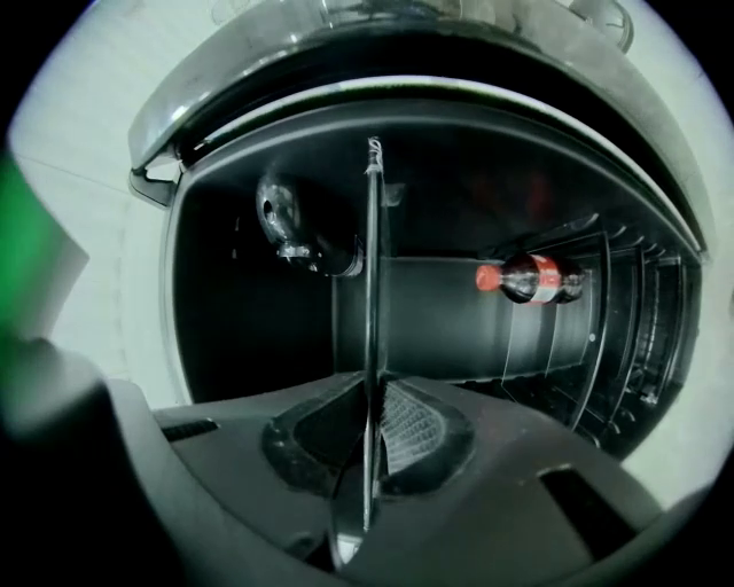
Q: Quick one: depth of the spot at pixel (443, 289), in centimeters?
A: Roughly 34.3 centimeters.
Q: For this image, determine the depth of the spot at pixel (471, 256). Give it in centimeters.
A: Looks like 32.6 centimeters.
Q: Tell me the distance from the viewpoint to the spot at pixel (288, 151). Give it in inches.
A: Maybe 3.0 inches.
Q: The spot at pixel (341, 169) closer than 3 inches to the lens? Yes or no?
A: no
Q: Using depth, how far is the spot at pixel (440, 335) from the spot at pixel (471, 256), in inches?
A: Around 7.0 inches.
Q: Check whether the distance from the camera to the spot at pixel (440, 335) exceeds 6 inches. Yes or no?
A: yes
